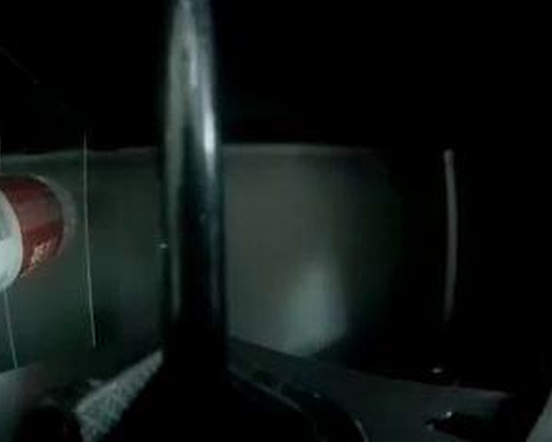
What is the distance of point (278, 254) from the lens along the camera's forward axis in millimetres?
296

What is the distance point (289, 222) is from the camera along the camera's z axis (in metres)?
0.297

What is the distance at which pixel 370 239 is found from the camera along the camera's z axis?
33.2 centimetres

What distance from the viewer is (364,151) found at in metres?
0.324

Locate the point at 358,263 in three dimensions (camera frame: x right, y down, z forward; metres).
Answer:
(0.093, 0.048, 0.329)

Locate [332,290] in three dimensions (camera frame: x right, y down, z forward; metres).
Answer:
(0.064, 0.075, 0.321)

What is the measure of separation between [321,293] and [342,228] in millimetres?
73

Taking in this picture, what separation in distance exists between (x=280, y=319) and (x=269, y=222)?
0.105 metres

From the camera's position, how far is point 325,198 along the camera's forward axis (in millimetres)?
309

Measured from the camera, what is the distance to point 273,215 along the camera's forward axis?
0.290m

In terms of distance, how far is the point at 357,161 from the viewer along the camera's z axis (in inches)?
12.61

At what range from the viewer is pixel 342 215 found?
12.49 inches

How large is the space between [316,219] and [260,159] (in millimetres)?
86

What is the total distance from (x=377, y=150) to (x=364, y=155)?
0.020 metres

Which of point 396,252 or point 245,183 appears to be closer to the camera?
point 245,183
